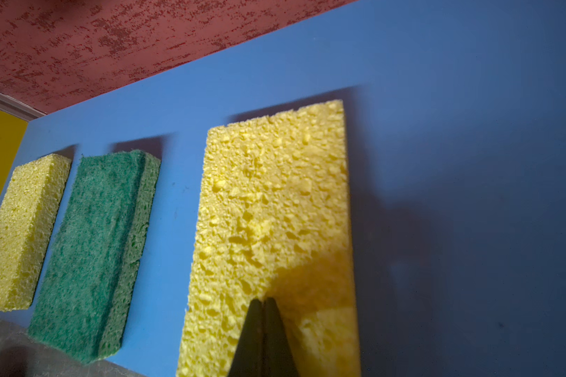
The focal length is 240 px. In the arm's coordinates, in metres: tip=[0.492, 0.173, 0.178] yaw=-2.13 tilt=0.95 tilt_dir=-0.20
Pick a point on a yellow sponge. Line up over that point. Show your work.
Yellow sponge: at (273, 242)
Going straight down, the gripper lands at: (272, 310)
Error right in the picture ≈ 0.009 m
Error up in the picture ≈ 0.026 m
Picture right, in the arm's axes = (cos(yaw), sin(yaw)) = (cos(-2.13), sin(-2.13)) = (-0.531, -0.848)
Picture up, in the arm's axes = (-sin(yaw), cos(yaw)) = (0.848, -0.531)
Move = error right · picture right + error up · picture up = 0.009 · (-0.531, -0.848) + 0.026 · (0.848, -0.531) = (0.017, -0.021) m
Target = tip + move = (0.492, 0.173) + (0.017, -0.021) = (0.509, 0.152) m
Length of the move = √(0.017² + (-0.021)²) = 0.027 m
Lined up to begin with (within 0.02 m)? 0.027 ≥ 0.02, so no
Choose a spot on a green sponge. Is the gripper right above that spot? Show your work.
Green sponge: at (79, 318)
Going straight down, the gripper lands at: (272, 310)
Error right in the picture ≈ -0.112 m
Error up in the picture ≈ -0.005 m
Picture right, in the arm's axes = (cos(yaw), sin(yaw)) = (cos(-2.13), sin(-2.13)) = (-0.531, -0.848)
Picture up, in the arm's axes = (-sin(yaw), cos(yaw)) = (0.848, -0.531)
Move = error right · picture right + error up · picture up = -0.112 · (-0.531, -0.848) + (-0.005) · (0.848, -0.531) = (0.055, 0.098) m
Target = tip + move = (0.492, 0.173) + (0.055, 0.098) = (0.547, 0.271) m
Length of the move = √(0.055² + 0.098²) = 0.112 m
Lined up (within 0.02 m)? 0.112 ≥ 0.02, so no
